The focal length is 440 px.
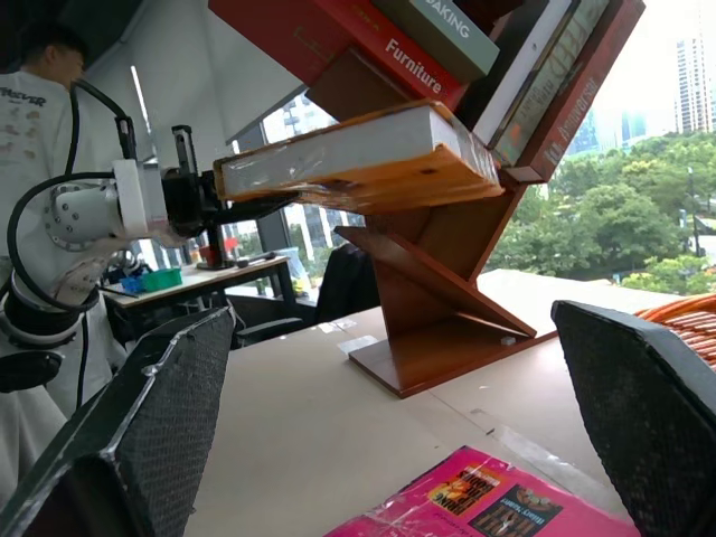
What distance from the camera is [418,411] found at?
413mm

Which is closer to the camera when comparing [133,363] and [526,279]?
[133,363]

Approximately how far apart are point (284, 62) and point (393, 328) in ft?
1.163

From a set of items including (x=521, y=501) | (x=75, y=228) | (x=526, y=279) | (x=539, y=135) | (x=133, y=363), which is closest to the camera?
(x=133, y=363)

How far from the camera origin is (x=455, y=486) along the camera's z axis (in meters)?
0.264

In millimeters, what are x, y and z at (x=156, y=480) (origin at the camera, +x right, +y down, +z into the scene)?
(-28, 30, 63)

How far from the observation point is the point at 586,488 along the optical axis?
10.51 inches

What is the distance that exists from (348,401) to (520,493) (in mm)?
248

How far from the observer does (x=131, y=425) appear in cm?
5.9

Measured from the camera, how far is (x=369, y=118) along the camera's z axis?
249 millimetres

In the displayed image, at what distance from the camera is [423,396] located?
0.438 m

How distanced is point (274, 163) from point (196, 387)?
232mm

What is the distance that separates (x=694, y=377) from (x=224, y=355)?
8.2 centimetres

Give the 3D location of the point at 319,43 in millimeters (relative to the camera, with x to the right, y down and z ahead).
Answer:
(-32, -222, 432)

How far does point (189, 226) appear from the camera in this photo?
13.44 inches

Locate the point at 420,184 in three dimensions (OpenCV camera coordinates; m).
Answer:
(0.049, -0.062, 0.321)

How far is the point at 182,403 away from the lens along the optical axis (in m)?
0.073

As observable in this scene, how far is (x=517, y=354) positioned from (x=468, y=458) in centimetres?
21.7

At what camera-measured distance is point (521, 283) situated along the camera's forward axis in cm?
68.4

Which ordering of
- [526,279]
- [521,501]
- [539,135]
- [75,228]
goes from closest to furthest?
1. [521,501]
2. [75,228]
3. [539,135]
4. [526,279]

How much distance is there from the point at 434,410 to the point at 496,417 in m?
0.059

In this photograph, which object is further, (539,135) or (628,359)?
(539,135)

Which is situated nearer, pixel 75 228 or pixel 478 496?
pixel 478 496
